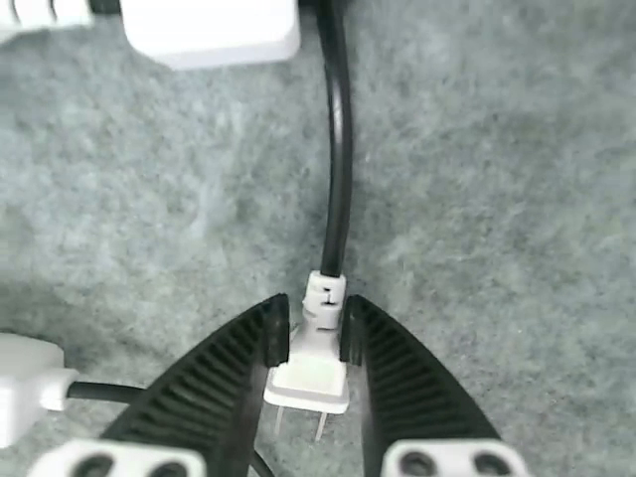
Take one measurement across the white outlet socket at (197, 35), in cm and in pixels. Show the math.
Real size ≈ 3.1 cm
Opposite edges: (126, 35), (299, 35)
Size in the image = 299 − 126 = 173 px
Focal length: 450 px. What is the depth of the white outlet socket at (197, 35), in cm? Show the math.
Distance from the camera = focal length × real size ÷ size in the image = 450 × 3.1 ÷ 173 = 8.1 cm
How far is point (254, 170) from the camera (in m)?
0.113
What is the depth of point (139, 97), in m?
0.106
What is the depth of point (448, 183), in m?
0.114
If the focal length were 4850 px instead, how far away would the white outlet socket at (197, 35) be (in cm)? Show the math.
Distance from the camera = focal length × real size ÷ size in the image = 4850 × 3.1 ÷ 173 = 86.9 cm
